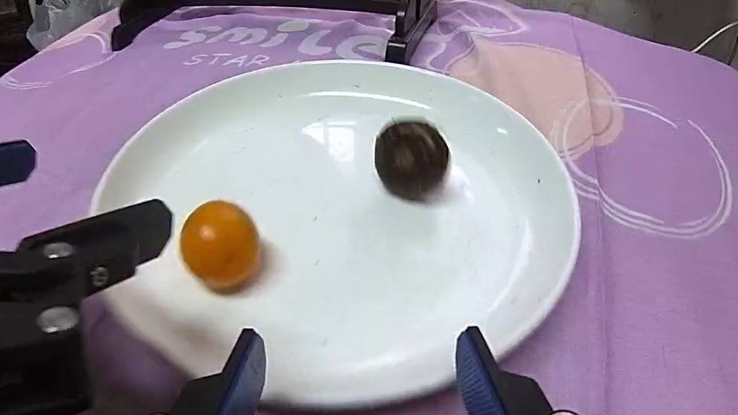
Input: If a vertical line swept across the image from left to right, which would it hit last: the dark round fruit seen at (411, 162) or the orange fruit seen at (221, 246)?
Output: the dark round fruit
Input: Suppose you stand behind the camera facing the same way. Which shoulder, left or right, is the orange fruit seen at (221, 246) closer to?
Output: left
